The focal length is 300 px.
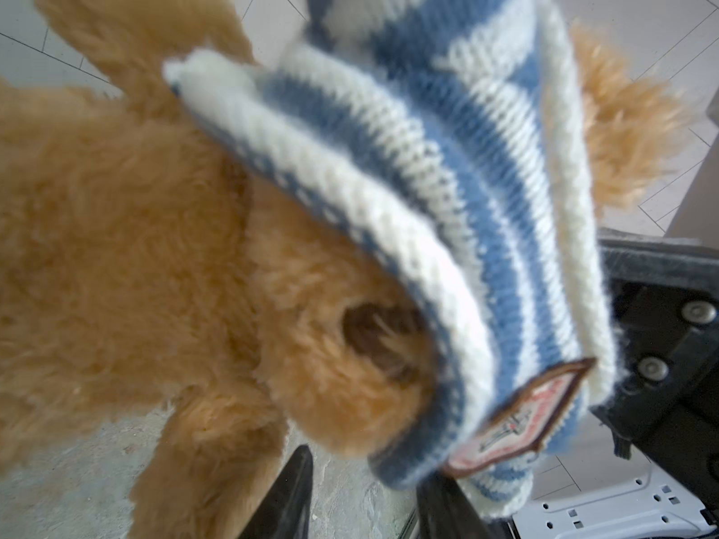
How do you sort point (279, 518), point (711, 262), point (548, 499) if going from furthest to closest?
1. point (548, 499)
2. point (711, 262)
3. point (279, 518)

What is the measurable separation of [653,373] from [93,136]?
0.576 feet

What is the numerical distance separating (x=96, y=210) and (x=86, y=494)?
0.290 meters

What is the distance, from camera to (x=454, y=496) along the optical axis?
6.6cm

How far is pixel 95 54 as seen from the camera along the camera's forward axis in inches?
3.26

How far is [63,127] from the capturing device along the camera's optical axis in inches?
2.89

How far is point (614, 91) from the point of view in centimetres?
7.3

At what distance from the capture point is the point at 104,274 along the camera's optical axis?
70 mm

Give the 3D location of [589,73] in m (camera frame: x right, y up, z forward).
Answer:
(0.055, 0.043, 0.073)

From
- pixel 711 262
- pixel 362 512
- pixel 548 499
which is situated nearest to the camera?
pixel 711 262

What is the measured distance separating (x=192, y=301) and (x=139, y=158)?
3.3 cm

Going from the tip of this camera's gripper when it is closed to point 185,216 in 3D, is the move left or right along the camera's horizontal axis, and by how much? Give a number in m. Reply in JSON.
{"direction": "left", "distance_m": 0.040}

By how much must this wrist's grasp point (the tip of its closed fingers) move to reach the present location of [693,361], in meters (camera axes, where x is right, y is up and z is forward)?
(0.110, 0.028, 0.005)

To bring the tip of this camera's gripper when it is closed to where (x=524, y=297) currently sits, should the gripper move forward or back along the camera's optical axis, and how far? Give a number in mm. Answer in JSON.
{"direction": "back", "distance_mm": 36}

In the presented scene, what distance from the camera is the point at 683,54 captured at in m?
0.542

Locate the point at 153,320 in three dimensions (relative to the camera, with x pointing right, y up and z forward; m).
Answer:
(-0.049, -0.012, 0.072)

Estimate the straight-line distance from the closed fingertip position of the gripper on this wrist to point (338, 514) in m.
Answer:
0.366

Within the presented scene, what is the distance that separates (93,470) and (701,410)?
1.263ft

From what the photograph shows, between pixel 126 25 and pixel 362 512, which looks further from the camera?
pixel 362 512

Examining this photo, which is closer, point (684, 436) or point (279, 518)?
point (279, 518)

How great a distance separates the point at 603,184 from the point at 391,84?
5.8 cm

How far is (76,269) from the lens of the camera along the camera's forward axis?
0.229 feet

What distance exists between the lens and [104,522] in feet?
0.751

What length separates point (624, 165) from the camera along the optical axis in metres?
0.070

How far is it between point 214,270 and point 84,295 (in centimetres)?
3.0

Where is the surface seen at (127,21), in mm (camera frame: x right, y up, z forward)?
(-59, 59, 81)

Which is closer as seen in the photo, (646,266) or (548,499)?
(646,266)
